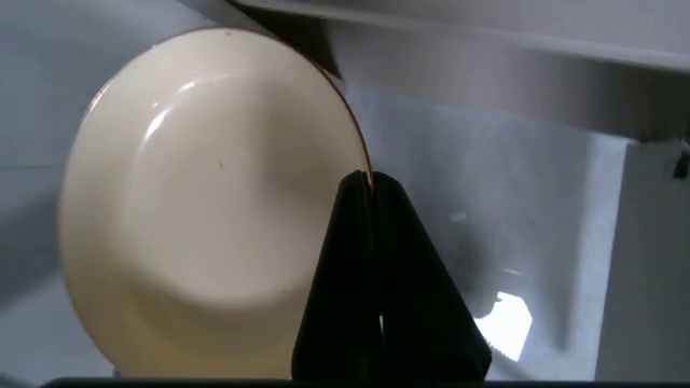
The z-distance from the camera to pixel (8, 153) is 48.8 cm.
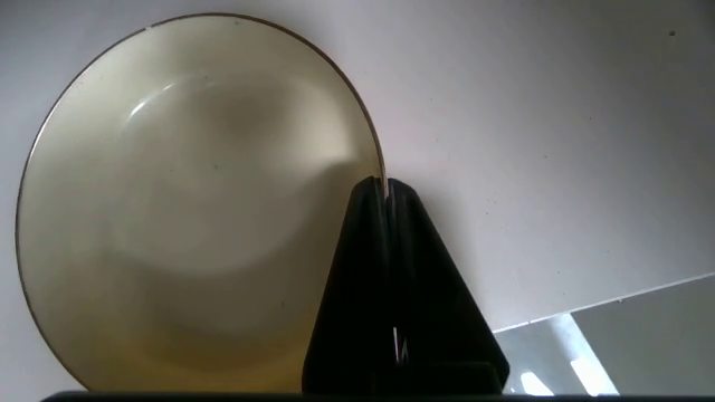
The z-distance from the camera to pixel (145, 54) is 16.1 cm.
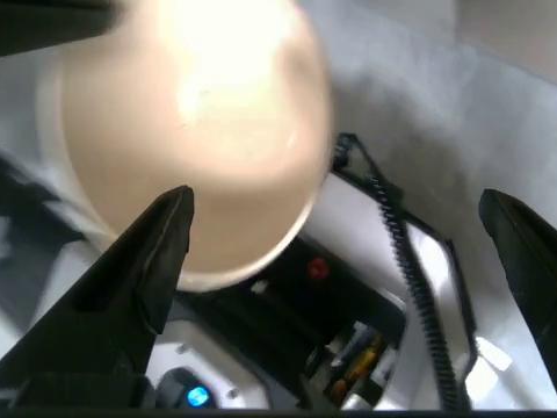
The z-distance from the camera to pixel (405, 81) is 63.2 cm.
